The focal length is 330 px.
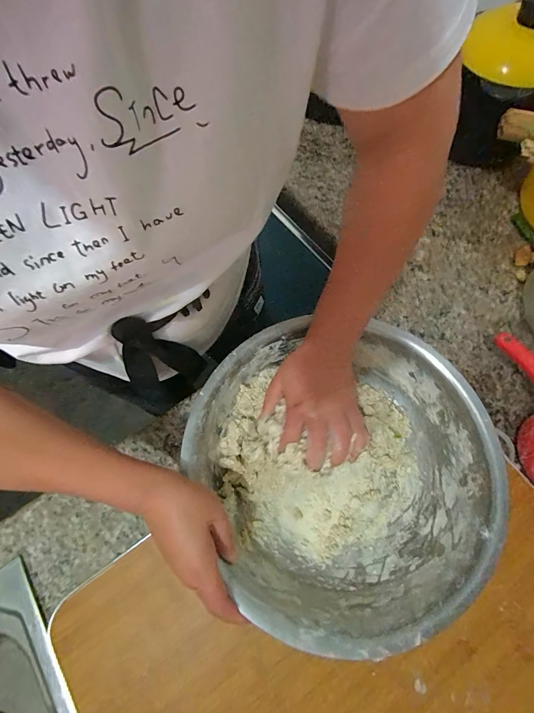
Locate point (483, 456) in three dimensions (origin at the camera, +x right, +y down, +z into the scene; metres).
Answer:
(0.243, 0.112, 0.370)

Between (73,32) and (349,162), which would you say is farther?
(349,162)

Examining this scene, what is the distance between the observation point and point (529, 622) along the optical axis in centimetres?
39.5

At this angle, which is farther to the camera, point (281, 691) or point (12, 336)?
point (281, 691)

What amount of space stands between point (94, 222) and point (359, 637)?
1.336ft

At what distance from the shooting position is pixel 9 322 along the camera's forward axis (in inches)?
7.61

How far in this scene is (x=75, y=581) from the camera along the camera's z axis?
1.401 ft

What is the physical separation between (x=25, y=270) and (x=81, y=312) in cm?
4.7

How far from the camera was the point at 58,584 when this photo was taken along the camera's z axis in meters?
0.43

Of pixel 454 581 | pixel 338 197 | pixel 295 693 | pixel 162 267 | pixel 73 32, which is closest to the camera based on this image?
pixel 73 32

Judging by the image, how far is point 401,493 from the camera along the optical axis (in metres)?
0.44

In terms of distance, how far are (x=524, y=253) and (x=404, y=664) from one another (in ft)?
2.08

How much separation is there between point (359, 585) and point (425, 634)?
0.08 meters

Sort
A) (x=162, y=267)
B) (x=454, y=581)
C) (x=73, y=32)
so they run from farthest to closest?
(x=454, y=581), (x=162, y=267), (x=73, y=32)

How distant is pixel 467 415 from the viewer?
0.39m

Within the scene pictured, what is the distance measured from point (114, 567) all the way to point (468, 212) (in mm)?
819

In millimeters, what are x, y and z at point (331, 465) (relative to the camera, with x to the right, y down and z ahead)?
(74, 126, 379)

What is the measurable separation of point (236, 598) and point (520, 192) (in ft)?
2.64

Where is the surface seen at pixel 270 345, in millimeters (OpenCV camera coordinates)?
(5, -14, 427)

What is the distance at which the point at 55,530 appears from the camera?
0.45 meters

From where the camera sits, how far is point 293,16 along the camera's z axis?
0.17 m

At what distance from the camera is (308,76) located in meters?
0.20

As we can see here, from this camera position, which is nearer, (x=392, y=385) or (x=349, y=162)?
(x=392, y=385)
